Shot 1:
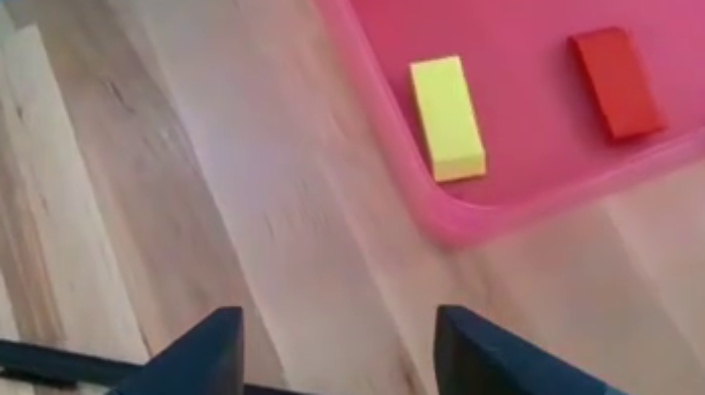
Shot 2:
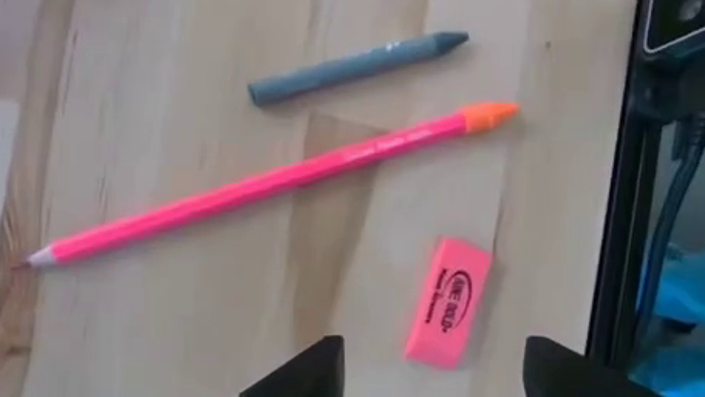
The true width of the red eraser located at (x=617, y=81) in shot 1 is 2 cm.
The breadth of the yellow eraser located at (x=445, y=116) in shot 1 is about 2 cm.
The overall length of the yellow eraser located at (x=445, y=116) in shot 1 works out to 5 cm.
